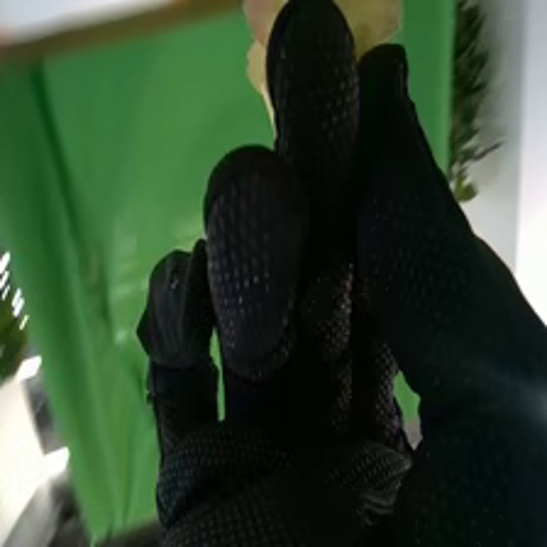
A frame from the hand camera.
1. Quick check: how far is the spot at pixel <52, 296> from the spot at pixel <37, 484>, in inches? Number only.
80.0
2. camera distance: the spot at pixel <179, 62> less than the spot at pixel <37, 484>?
yes
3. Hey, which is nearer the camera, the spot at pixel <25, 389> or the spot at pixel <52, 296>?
spot at pixel <52, 296>
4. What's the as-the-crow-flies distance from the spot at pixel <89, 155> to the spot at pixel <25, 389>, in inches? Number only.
80.0
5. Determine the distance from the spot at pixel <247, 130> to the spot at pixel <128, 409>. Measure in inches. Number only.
34.3
